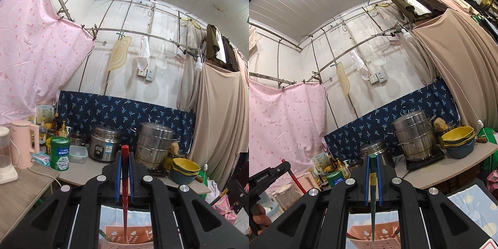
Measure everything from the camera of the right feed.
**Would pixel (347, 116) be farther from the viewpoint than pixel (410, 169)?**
yes

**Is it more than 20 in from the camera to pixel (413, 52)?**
yes

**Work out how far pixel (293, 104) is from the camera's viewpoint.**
39.9 in

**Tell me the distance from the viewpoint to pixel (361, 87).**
50.9 in

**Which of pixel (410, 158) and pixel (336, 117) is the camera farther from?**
pixel (336, 117)

